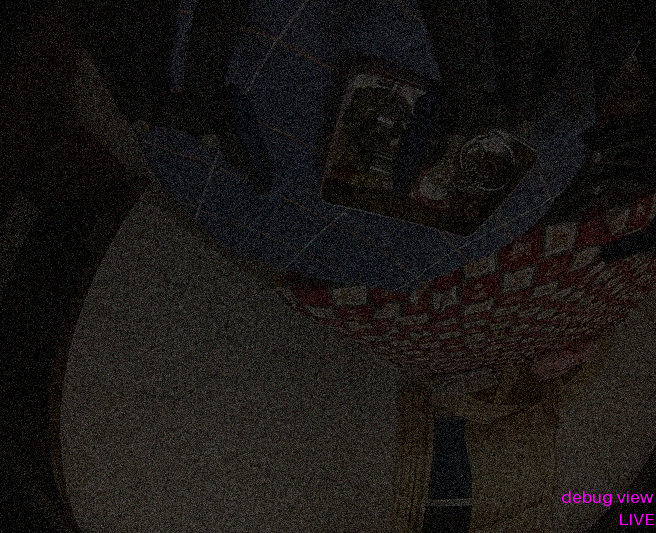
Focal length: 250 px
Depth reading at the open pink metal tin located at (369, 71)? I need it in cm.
15.1 centimetres

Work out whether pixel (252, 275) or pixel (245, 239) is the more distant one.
pixel (252, 275)

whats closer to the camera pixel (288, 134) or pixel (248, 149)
pixel (248, 149)

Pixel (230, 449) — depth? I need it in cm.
102.1 centimetres

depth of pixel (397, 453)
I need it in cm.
171.5 centimetres

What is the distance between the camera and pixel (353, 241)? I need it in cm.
39.7 centimetres

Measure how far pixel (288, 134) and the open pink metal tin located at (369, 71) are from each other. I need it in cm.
12.7 centimetres

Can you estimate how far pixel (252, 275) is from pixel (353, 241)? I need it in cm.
135.8 centimetres

